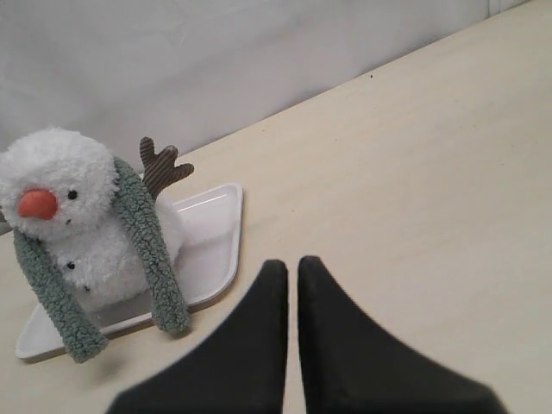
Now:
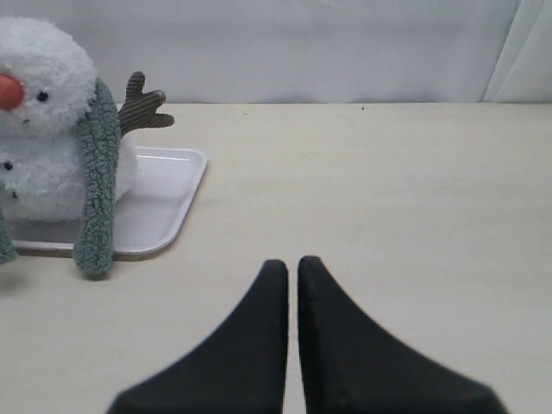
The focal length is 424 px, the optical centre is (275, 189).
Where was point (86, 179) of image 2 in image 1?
[137, 251]
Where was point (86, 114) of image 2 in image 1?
[116, 193]
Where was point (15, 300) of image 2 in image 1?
[120, 380]
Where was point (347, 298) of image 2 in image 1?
on the gripper
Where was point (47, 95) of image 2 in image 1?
[75, 192]
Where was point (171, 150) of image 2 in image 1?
[207, 192]
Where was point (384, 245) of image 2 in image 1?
[437, 201]
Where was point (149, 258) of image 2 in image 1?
[220, 299]
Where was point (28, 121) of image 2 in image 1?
[69, 220]
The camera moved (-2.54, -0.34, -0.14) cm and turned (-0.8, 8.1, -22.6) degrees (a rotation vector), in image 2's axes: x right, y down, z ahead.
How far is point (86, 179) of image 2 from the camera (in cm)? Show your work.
Match in image 1: (137, 251)
Lens distortion: small
Corrected for the turn = (137, 251) rotated by (0.8, -8.1, 22.6) degrees = (55, 175)
Shift in x = 55 - 86 = -31 px
Pixels from centre = 55 - 275 = -220 px
Depth = (focal length * move right - pixels from centre * move ahead) / shift = (424 * (-2.54) - (-220) * (-0.14)) / (-31) = (-1076.96 - 30.8) / (-31) = -1107.76 / (-31) = 35.7 cm
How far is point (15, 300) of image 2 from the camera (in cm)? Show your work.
Match in image 1: (120, 380)
Lens distortion: small
Corrected for the turn = (120, 380) rotated by (0.8, -8.1, 22.6) degrees = (-17, 296)
Shift in x = -17 - 15 = -32 px
Pixels from centre = -17 - 275 = -292 px
Depth = (focal length * move right - pixels from centre * move ahead) / shift = (424 * (-2.54) - (-292) * (-0.14)) / (-32) = (-1076.96 - 40.88) / (-32) = -1117.84 / (-32) = 34.9 cm
